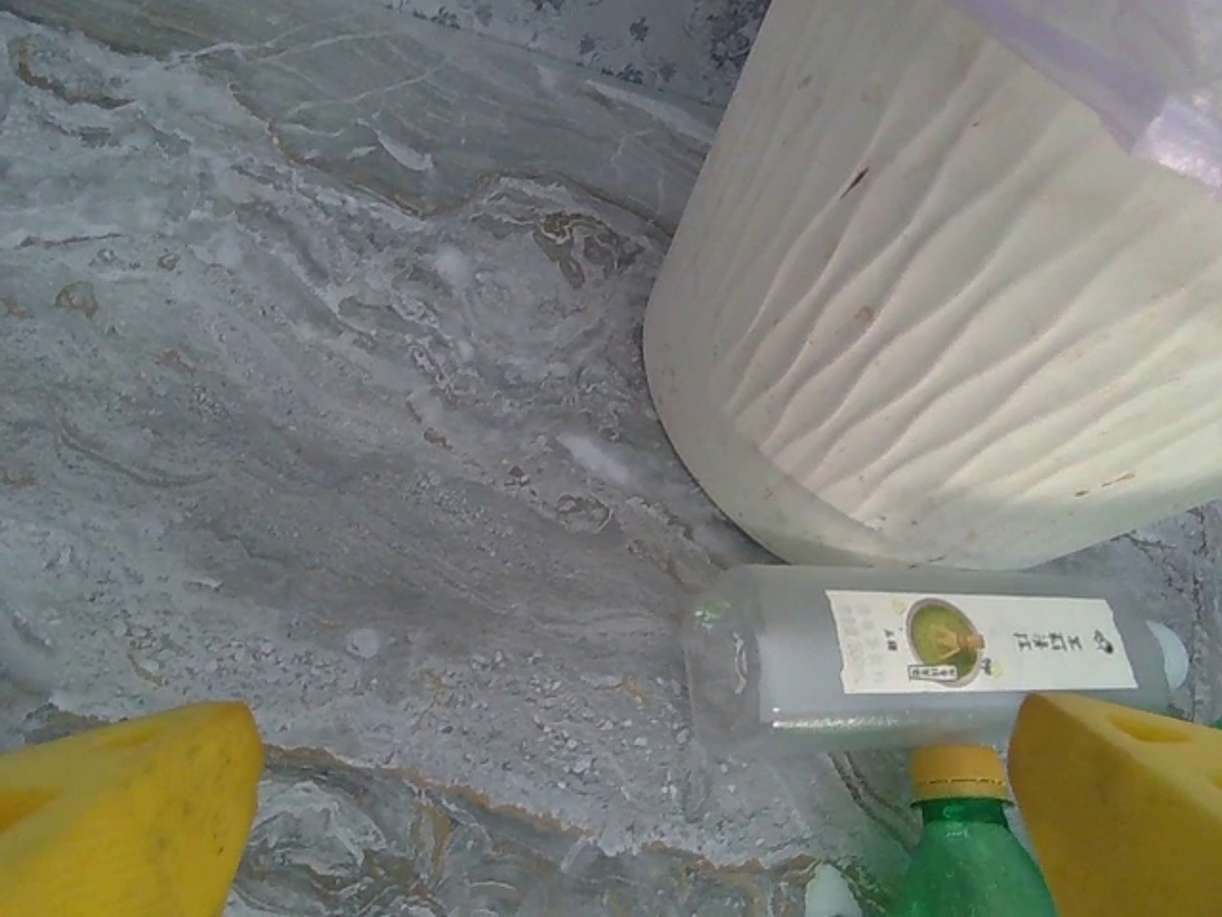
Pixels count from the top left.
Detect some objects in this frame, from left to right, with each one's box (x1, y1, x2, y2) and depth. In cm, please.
- white trash can: [645, 0, 1222, 569]; 19.4 cm
- clear plastic bottle: [684, 565, 1188, 753]; 23.0 cm
- green plastic bottle: [892, 745, 1056, 917]; 22.9 cm
- purple plastic bag: [947, 0, 1222, 197]; 12.7 cm

